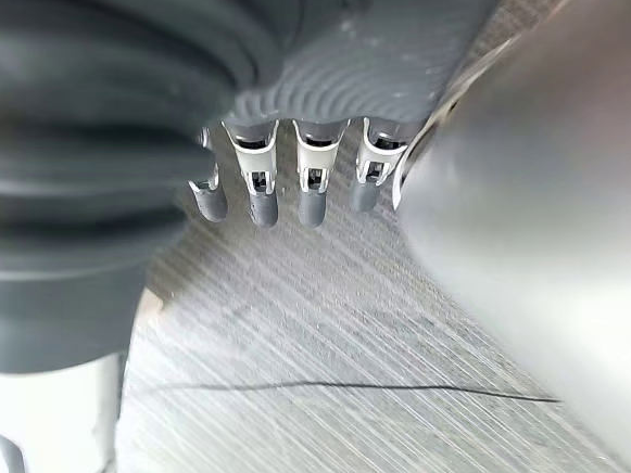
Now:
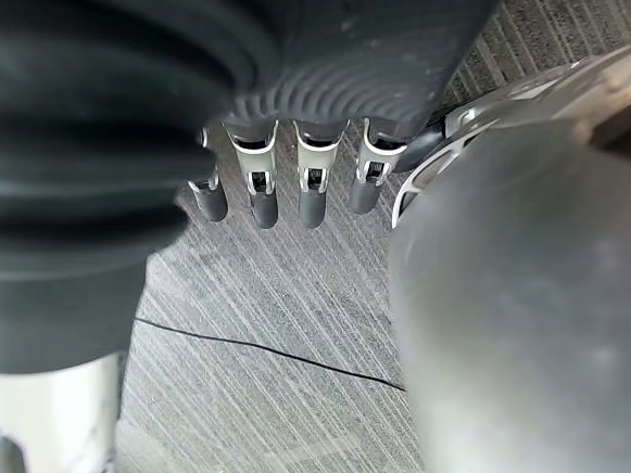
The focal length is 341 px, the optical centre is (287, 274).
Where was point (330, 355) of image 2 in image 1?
[383, 373]
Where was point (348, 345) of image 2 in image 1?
[397, 358]
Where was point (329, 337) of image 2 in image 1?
[376, 356]
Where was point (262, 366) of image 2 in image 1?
[319, 402]
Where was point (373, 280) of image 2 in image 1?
[399, 286]
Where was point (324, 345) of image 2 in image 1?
[373, 365]
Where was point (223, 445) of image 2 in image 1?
out of view
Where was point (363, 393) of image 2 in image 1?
[430, 405]
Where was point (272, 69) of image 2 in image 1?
on the gripper
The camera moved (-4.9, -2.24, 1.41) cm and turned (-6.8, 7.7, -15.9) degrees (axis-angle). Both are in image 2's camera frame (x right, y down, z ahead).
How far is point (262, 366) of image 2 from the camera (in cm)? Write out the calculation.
In image 1: (319, 402)
Lens distortion: small
Corrected for the turn = (319, 402) rotated by (6.8, -7.7, 15.9) degrees = (244, 356)
Disparity in x = 244 - 262 = -18 px
Pixels from centre = 244 - 287 = -43 px
Depth = (focal length · move right - pixels from centre · move ahead) / disparity = (341 · (-4.9) - (-43) · 1.41) / (-18) = (-1670.9 - (-60.63)) / (-18) = -1610.27 / (-18) = 89.5 cm
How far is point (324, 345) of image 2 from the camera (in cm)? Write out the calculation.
In image 1: (373, 365)
Lens distortion: small
Corrected for the turn = (373, 365) rotated by (6.8, -7.7, 15.9) degrees = (303, 335)
Disparity in x = 303 - 324 = -21 px
Pixels from centre = 303 - 287 = 16 px
Depth = (focal length · move right - pixels from centre · move ahead) / disparity = (341 · (-4.9) - 16 · 1.41) / (-21) = (-1670.9 - 22.56) / (-21) = -1693.46 / (-21) = 80.6 cm
